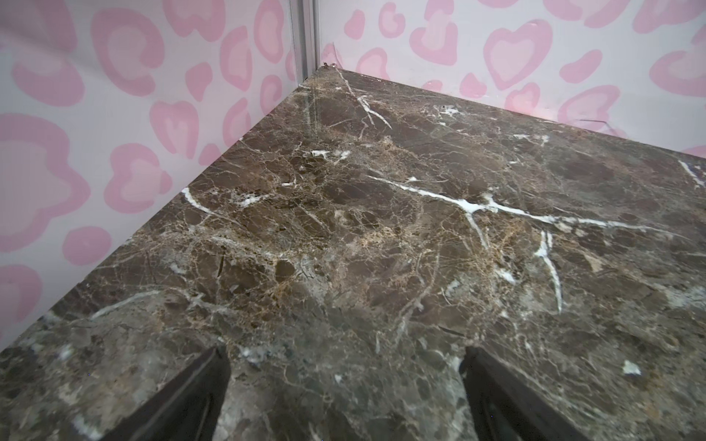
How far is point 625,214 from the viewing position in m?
0.236

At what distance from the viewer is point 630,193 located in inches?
9.97

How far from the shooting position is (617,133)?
0.313 meters

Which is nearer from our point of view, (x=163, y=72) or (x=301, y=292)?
(x=301, y=292)

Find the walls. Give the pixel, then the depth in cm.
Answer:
(114, 76), 20.9 cm

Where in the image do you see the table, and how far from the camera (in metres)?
(381, 229), 0.218 metres

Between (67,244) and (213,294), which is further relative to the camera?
(67,244)

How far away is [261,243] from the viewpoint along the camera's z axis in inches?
8.11

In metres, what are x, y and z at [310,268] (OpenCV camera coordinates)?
(-0.027, 0.035, 0.194)

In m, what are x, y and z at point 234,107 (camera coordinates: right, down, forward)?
(-0.145, -0.139, 0.326)

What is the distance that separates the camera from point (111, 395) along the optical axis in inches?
5.63

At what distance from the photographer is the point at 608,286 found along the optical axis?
19.1 cm

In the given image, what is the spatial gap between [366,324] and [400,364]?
3.1 cm

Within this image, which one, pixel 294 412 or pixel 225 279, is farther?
pixel 225 279

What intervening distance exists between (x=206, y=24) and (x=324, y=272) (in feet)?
0.926

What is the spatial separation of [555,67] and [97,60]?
46.7cm

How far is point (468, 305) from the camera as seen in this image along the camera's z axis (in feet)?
0.588

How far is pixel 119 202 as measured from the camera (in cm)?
23.4

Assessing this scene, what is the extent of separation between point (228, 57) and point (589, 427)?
0.439m
